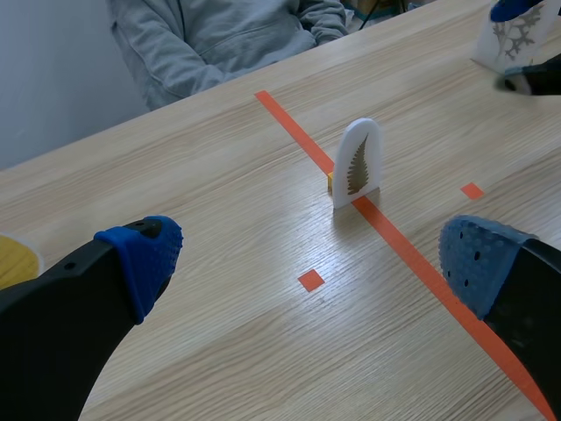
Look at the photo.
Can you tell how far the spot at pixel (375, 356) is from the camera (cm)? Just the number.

30.0

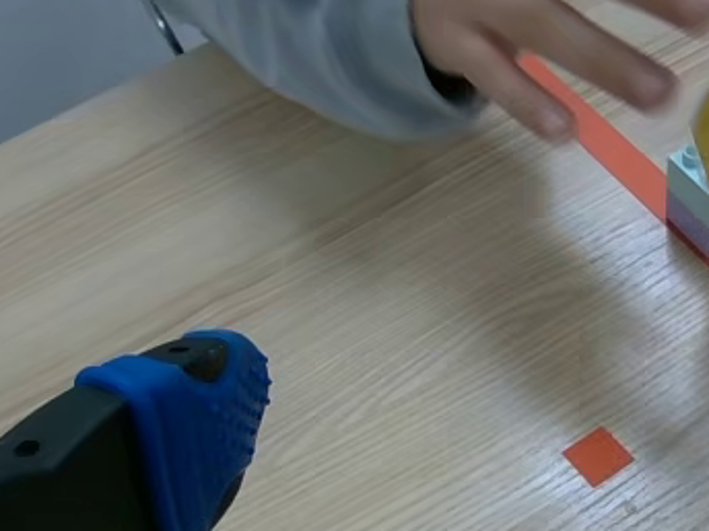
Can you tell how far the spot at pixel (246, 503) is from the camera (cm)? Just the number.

33.5

